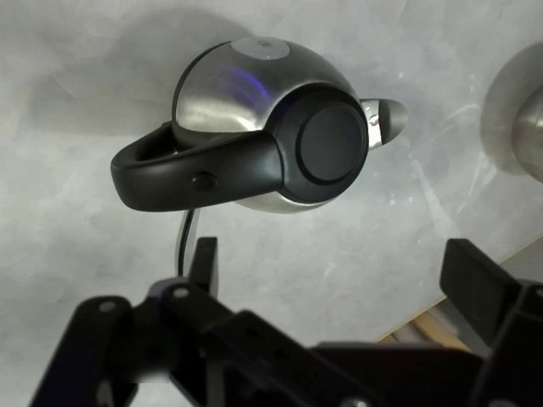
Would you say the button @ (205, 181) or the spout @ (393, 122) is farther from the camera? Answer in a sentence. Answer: The more distant is the spout.
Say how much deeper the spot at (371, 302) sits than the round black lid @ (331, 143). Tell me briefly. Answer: 0.357 m more distance.
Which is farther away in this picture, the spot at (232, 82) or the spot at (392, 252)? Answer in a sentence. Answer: The spot at (392, 252) is more distant.
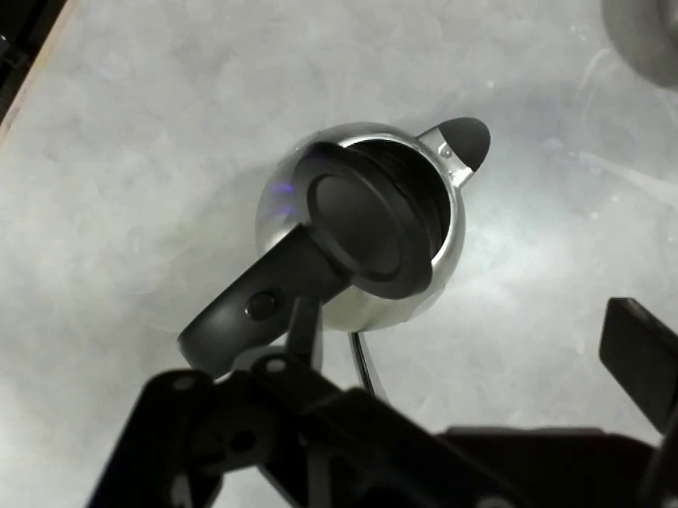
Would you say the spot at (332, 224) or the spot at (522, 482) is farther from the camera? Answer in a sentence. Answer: The more distant is the spot at (332, 224).
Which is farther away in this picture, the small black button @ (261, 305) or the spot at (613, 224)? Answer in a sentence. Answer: The spot at (613, 224) is more distant.
